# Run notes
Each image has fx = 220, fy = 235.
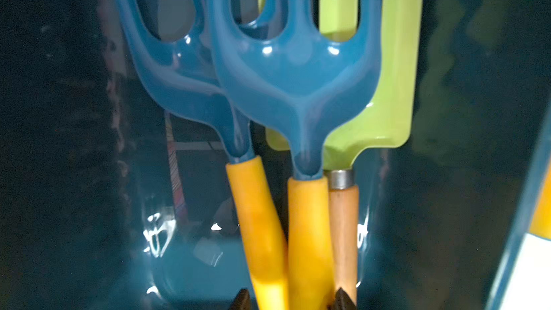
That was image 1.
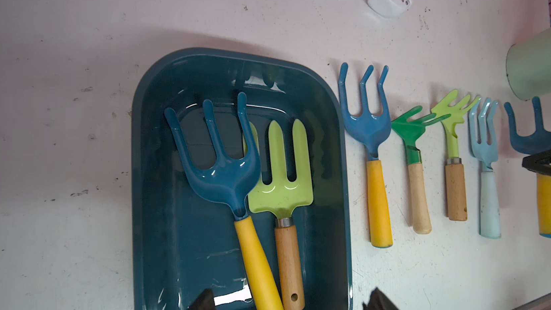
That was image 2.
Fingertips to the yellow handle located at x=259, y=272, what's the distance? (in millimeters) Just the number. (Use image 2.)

127

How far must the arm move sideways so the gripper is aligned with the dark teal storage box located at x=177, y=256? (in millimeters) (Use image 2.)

104 left

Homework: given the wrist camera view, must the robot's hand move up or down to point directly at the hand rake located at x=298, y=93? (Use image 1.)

up

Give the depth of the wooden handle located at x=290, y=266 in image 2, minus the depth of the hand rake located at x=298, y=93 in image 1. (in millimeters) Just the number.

132

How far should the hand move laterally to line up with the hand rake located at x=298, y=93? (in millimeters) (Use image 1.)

3 right

